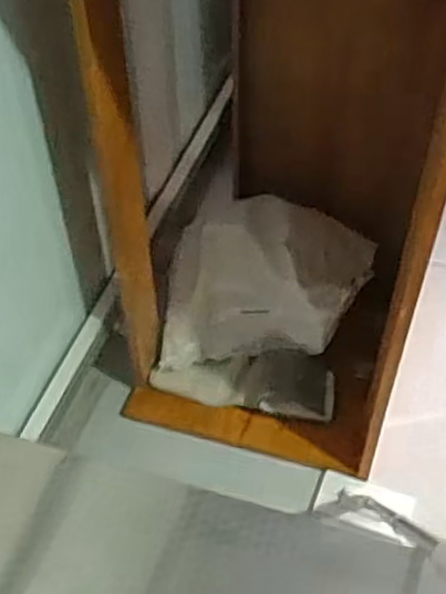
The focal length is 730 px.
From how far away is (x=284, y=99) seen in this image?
1578mm

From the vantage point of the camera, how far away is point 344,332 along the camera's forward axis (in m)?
1.457

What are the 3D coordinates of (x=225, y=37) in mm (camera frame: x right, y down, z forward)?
(6, -523, 1478)

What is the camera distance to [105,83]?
3.246ft

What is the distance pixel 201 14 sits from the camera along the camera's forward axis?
4.666 ft

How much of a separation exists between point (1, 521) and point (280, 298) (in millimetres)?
808

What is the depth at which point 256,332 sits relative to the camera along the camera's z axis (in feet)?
4.562

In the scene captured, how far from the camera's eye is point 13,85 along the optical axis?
3.274 ft

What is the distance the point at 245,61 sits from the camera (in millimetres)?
1478

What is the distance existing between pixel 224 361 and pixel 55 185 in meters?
0.466

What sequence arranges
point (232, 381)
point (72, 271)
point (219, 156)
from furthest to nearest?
1. point (219, 156)
2. point (232, 381)
3. point (72, 271)

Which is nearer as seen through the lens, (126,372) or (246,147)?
(126,372)

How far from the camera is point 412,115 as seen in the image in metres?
1.594

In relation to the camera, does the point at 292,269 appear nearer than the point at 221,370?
Yes

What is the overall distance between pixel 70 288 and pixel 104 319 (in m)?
0.104

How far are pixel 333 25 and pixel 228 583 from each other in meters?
1.083

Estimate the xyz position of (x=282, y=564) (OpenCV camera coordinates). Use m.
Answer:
(0.051, 0.226, 0.610)

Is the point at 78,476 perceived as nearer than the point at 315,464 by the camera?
Yes

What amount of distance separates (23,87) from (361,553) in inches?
29.43

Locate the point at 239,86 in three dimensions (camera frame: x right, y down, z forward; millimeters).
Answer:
(37, -445, 1552)

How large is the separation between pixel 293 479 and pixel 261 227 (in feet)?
1.476

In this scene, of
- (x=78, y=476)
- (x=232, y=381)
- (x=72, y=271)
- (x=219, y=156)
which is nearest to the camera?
(x=78, y=476)

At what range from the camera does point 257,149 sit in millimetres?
1722
